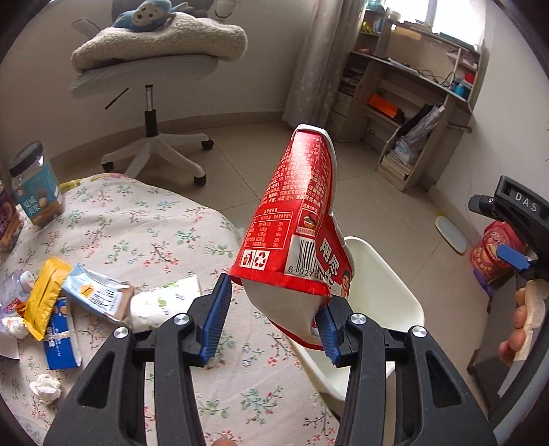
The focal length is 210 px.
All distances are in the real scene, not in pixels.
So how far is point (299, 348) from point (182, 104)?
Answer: That's roughly 1313 millimetres.
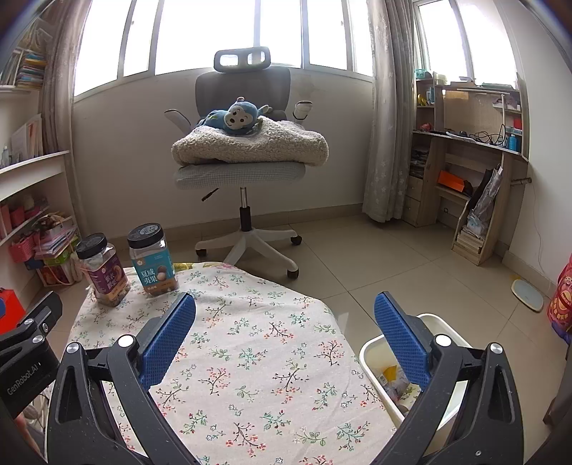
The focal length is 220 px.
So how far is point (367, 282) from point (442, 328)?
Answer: That's roughly 576 millimetres.
